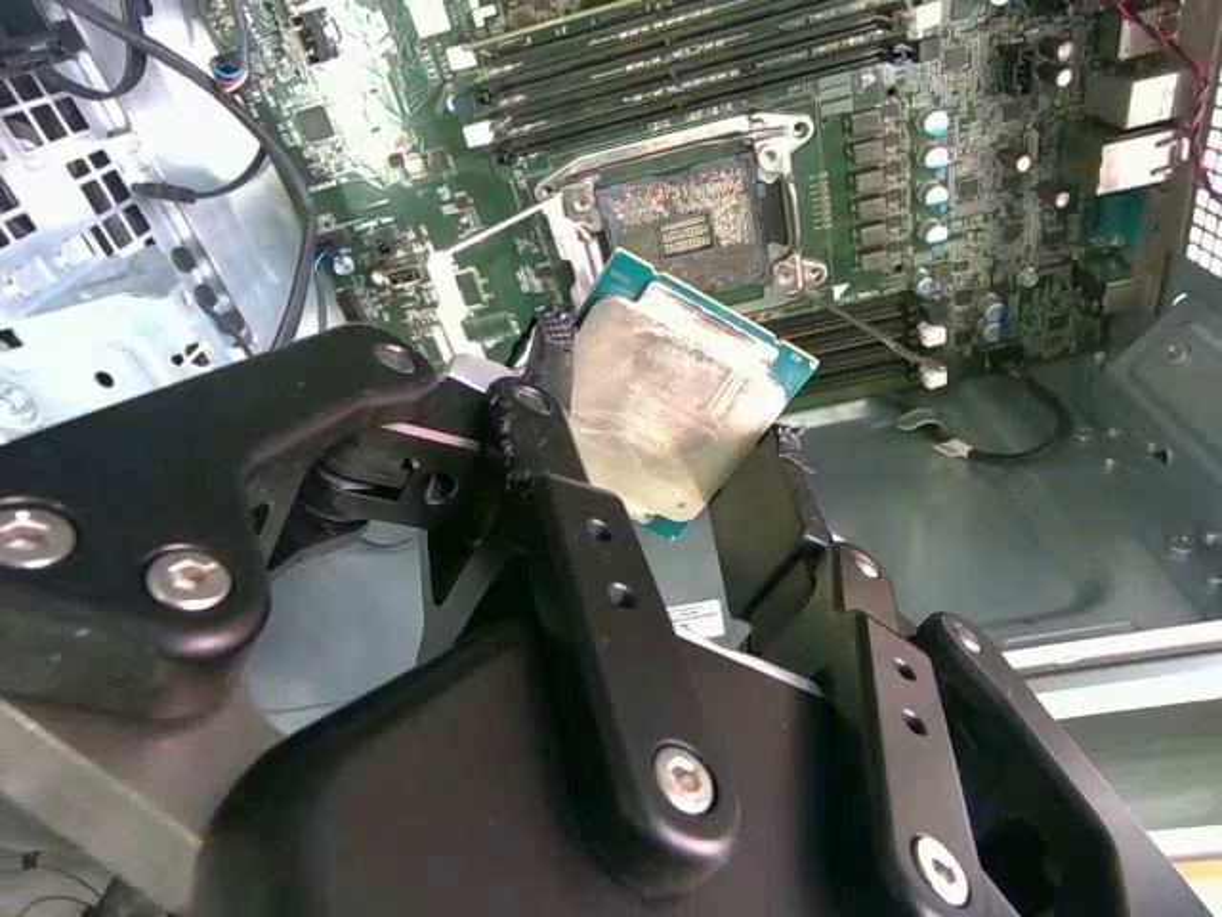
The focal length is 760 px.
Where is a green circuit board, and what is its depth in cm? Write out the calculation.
Position in the image: (430, 115)
Edge pixels: (316, 195), (1144, 195)
Apparent span = 1144 - 316 = 828 px
Physical span ≈ 30.2 cm
Distance from the camera = focal length · physical span / apparent span = 760 · 30.2 / 828 = 27.7 cm
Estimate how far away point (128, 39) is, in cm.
23.9
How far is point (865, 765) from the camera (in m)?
0.077
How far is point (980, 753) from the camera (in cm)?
9.7
